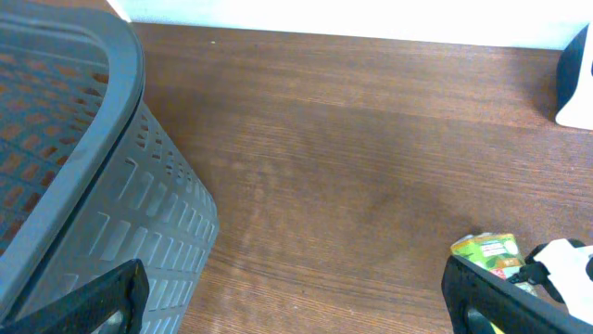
How far must the end effector move forward until its tips are level with the packet at x=486, y=250 (centimetres)? Format: JSON
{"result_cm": 17.8}
I'm aiming for the packet at x=486, y=250: left or right from here? Format: JSON
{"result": "right"}
